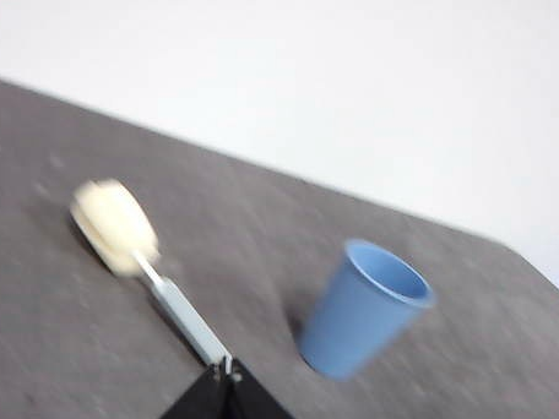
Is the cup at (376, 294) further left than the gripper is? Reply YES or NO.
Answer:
NO.
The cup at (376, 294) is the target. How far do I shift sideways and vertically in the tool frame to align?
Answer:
Right by 12.1 centimeters and down by 10.6 centimeters.
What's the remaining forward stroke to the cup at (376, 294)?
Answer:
Approx. 29.4 centimeters.
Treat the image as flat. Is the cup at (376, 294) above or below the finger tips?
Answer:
Above.
